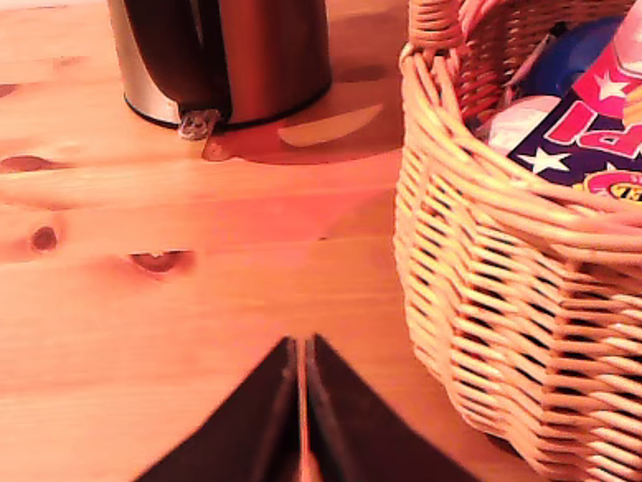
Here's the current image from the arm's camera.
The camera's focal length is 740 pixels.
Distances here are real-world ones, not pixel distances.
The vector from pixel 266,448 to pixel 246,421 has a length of 0.3 inches.
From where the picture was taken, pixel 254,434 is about 3.8 inches away.
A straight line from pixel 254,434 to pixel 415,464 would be 0.8 inches long.
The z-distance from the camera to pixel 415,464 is 3.5 inches.
